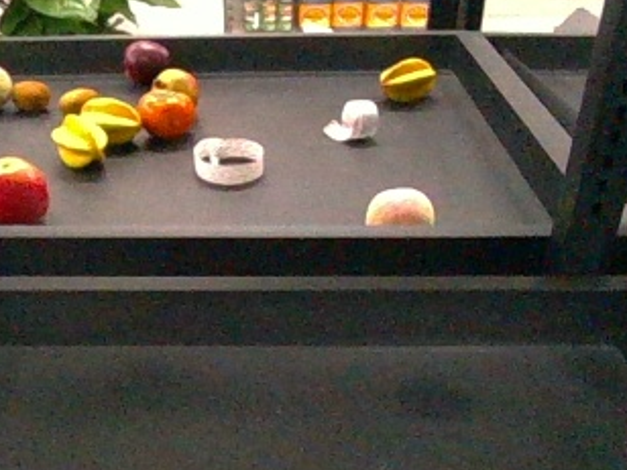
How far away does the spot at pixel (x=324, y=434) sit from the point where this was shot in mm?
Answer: 711 mm
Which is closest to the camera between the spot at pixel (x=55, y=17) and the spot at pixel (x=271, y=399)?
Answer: the spot at pixel (x=271, y=399)
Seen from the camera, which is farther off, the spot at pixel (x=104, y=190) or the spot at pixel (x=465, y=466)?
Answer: the spot at pixel (x=104, y=190)
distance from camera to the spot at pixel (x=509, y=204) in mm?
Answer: 1070 mm
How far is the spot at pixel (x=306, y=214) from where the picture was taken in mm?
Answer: 1028 mm
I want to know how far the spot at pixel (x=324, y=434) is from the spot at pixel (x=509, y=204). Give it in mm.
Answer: 480 mm
